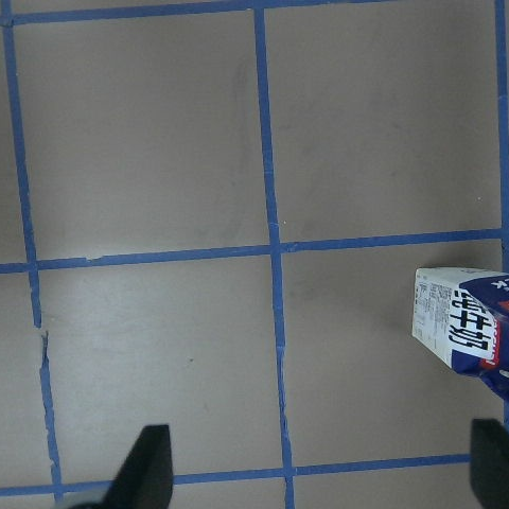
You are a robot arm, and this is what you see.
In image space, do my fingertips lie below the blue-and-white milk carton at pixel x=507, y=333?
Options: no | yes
yes
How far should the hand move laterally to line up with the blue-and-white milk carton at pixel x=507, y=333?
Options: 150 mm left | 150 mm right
150 mm right
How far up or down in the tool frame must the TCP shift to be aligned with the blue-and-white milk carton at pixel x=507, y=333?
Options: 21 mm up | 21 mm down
21 mm down
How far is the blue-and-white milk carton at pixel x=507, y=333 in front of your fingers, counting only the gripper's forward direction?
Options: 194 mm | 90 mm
194 mm
